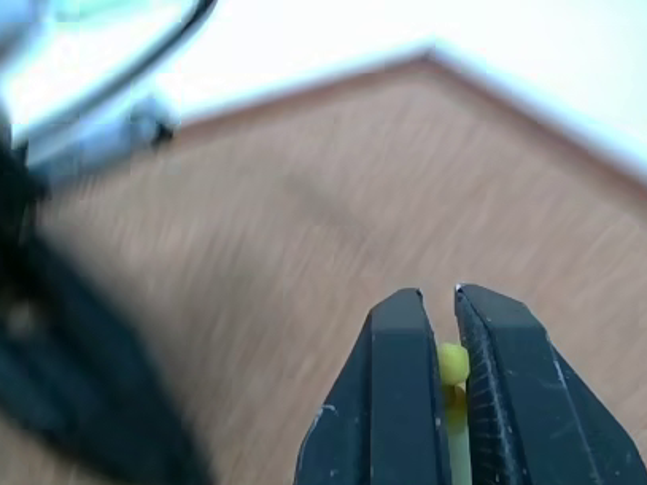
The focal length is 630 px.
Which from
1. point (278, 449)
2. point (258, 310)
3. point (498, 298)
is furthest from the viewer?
point (258, 310)

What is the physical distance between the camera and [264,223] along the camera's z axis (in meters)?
0.236

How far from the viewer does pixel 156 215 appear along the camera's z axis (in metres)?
0.248

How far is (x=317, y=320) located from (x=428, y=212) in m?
0.065

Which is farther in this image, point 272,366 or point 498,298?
point 272,366

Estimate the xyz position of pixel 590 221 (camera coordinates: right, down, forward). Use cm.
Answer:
(9.5, -0.7, 21.5)

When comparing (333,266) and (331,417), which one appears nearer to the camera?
(331,417)

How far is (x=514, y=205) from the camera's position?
0.229 m

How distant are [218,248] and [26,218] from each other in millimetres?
80

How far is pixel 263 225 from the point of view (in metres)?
0.237

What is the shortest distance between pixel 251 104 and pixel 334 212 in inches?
4.05

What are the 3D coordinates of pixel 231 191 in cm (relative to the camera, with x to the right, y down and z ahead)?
(-3.6, -2.0, 25.6)

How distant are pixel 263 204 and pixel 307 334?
2.88 inches

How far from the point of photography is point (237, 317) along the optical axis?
19.9cm

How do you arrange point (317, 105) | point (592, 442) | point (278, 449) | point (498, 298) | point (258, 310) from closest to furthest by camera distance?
point (592, 442)
point (498, 298)
point (278, 449)
point (258, 310)
point (317, 105)

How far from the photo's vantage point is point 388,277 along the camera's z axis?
206mm

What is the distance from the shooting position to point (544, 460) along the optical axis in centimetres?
6.0

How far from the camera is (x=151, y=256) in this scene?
0.745 ft

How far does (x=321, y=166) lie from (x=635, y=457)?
213mm

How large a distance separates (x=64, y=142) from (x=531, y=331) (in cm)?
13.6

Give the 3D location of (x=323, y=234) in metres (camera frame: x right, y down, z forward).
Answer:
(0.000, -0.003, 0.227)

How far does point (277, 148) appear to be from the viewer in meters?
0.279

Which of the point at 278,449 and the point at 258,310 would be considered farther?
the point at 258,310
